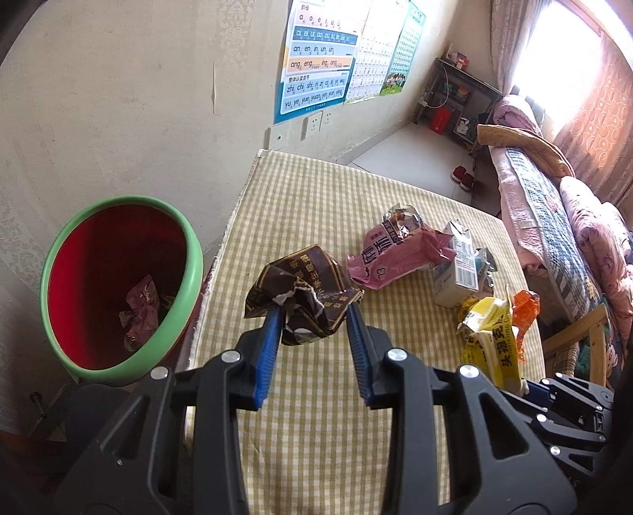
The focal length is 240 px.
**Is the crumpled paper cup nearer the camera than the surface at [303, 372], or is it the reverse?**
I don't see any crumpled paper cup in this image.

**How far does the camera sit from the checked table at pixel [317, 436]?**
173 mm

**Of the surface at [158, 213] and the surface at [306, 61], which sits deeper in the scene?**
the surface at [306, 61]

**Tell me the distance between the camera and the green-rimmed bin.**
326 mm

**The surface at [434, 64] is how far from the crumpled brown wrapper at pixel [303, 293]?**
2404 mm

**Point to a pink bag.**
[396, 258]

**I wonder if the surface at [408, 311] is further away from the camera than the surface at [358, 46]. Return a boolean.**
false

